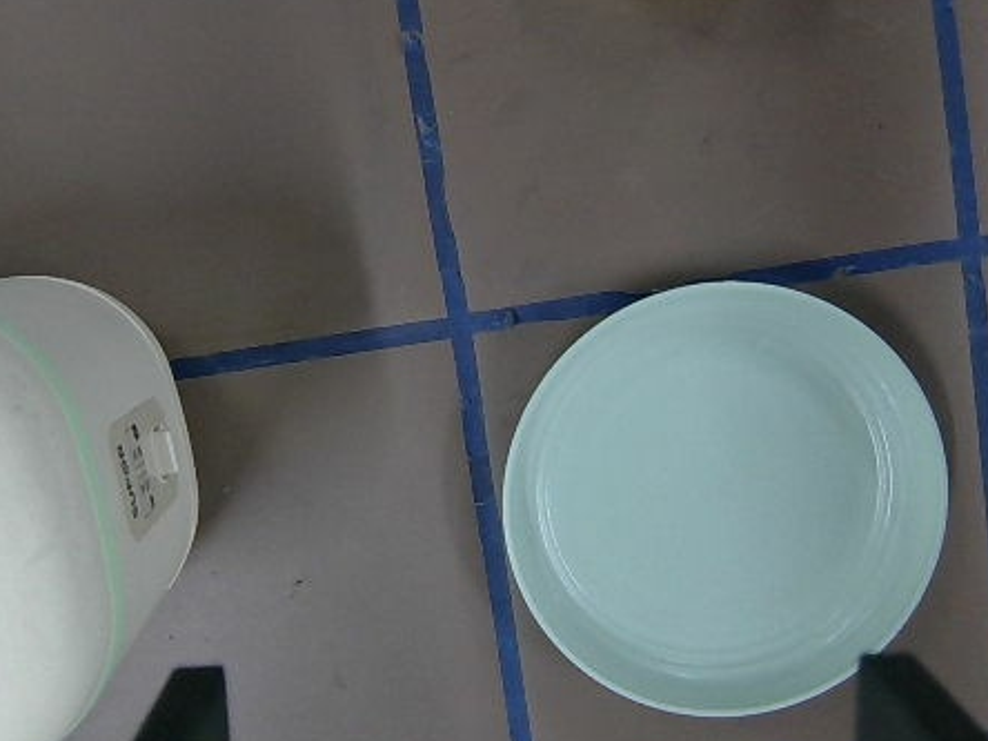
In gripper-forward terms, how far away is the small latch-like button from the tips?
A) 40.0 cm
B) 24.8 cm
B)
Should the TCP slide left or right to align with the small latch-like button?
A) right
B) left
B)
